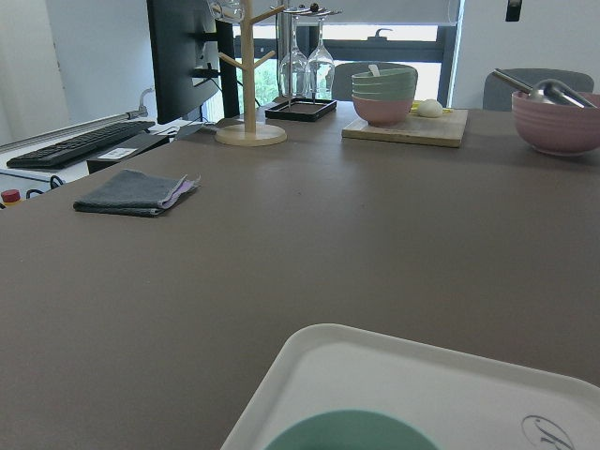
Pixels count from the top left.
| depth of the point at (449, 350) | 30.5 centimeters. |
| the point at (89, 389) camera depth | 28.7 centimeters. |
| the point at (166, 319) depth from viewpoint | 35.5 centimeters. |
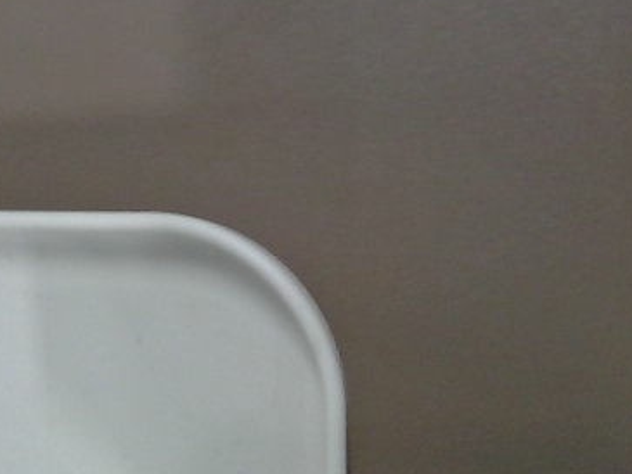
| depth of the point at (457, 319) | 17.7 centimeters. |
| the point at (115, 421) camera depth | 16.5 centimeters. |
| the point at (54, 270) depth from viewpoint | 16.8 centimeters. |
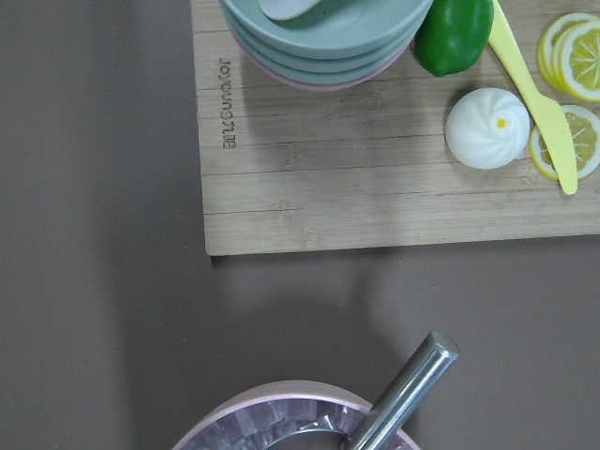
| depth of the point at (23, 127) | 35.5 centimeters. |
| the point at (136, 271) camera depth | 35.8 centimeters. |
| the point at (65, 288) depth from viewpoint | 35.9 centimeters. |
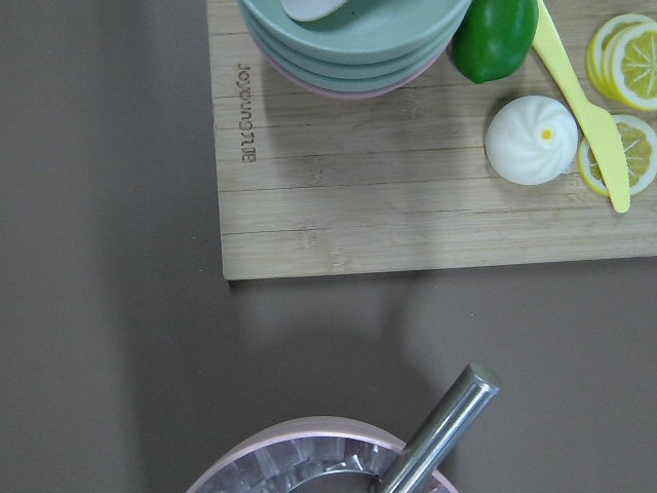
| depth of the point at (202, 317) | 35.7 centimeters. |
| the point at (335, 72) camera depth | 24.9 centimeters. |
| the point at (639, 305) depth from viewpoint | 35.0 centimeters. |
